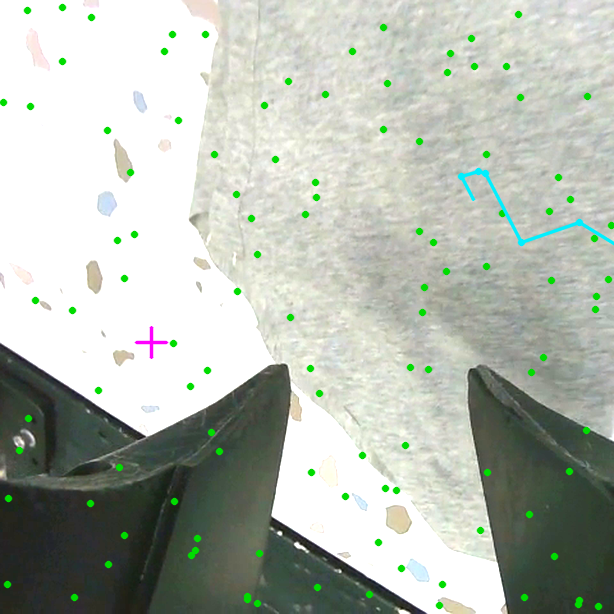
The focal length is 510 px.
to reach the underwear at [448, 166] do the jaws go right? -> Yes
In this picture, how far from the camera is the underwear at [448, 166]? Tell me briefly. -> Depth: 6.9 inches.
